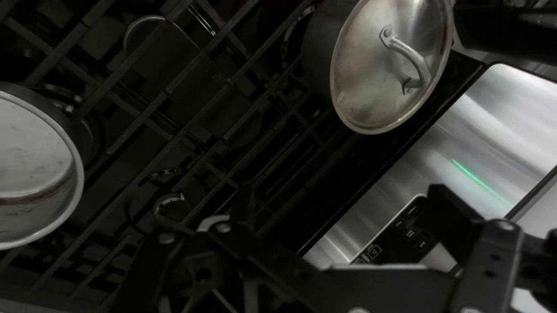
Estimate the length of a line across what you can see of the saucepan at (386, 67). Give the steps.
Physical size ≈ 18.5 cm
Edges: (303, 67), (444, 67)
Size in the image = 444 − 303 = 141 px
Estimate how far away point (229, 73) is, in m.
0.41
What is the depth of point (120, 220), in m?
0.45
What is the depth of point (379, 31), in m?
0.35
